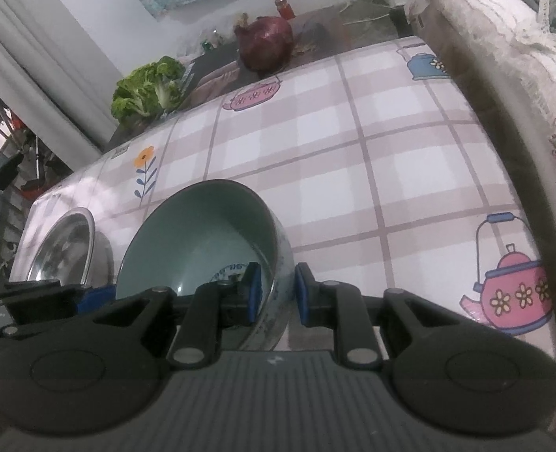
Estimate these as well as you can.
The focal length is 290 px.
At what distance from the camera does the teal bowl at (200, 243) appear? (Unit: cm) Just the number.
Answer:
18.5
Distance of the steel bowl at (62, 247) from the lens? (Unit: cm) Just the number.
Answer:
28.0
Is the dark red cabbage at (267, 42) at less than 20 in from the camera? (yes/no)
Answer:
yes
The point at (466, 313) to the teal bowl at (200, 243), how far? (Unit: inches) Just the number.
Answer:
6.5
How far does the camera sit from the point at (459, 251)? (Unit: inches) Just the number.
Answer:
5.8
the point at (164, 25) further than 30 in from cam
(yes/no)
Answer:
yes
